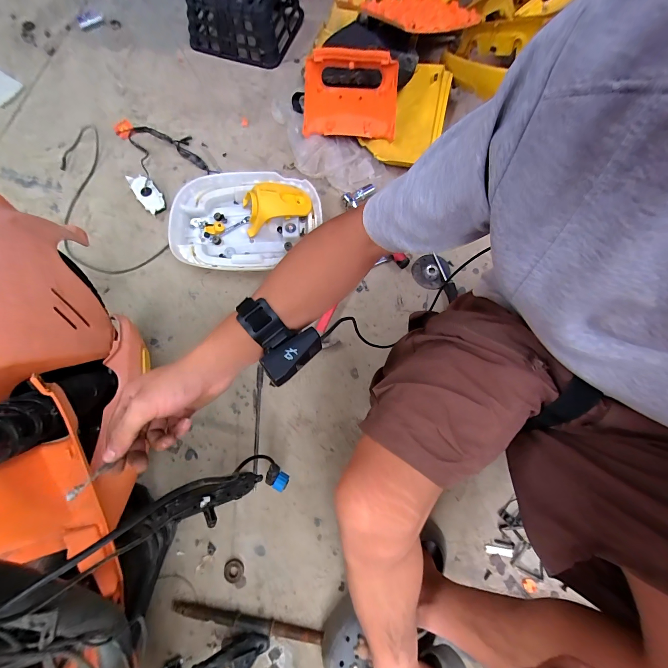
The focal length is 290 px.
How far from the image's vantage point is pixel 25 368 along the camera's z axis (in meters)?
0.296

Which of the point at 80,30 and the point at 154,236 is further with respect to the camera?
the point at 80,30

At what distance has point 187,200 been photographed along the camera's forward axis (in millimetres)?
711

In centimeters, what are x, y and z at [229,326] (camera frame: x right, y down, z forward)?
(-11.0, -0.8, 30.3)

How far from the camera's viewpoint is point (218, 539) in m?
0.547

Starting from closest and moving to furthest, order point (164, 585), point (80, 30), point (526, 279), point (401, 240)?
point (526, 279)
point (401, 240)
point (164, 585)
point (80, 30)

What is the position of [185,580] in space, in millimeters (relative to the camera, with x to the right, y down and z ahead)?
(-272, 452, 529)

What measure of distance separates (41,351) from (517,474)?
0.617 metres

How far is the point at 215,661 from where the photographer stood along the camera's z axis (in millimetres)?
452

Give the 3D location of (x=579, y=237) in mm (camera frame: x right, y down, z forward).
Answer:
(164, -64, 193)

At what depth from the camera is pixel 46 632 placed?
223 millimetres

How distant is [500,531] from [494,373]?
1.305ft

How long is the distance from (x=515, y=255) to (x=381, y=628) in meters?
0.454

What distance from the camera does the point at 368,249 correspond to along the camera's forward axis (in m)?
0.309

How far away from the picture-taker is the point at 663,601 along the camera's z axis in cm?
25.2

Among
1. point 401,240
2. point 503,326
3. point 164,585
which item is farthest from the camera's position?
point 164,585

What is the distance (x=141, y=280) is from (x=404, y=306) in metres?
0.634

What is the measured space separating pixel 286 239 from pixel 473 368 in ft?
1.699

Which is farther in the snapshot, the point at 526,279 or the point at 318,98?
the point at 318,98

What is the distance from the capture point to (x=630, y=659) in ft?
0.829

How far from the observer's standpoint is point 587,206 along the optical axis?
17.9cm

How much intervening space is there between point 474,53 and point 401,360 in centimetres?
104.8

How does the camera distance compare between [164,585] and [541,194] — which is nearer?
[541,194]
